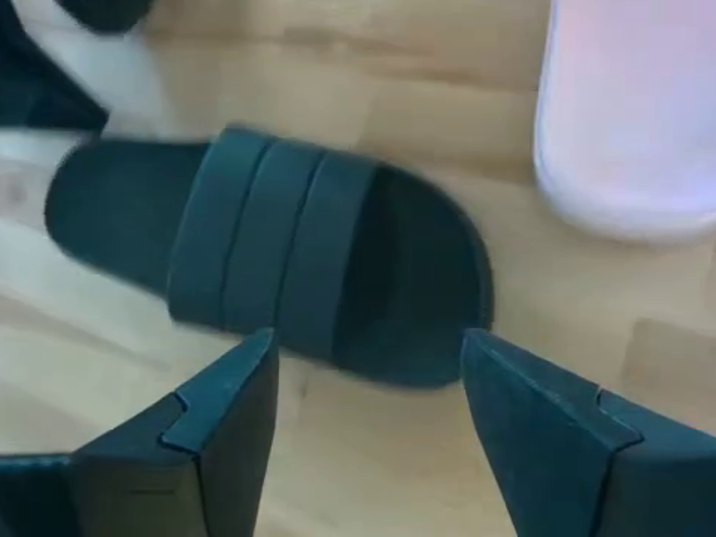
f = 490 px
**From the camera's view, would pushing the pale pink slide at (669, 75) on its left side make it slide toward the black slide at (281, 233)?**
No

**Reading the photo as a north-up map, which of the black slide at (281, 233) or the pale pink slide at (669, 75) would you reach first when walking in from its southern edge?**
The black slide

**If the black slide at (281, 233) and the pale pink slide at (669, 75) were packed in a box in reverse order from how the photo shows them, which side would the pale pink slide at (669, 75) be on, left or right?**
Left

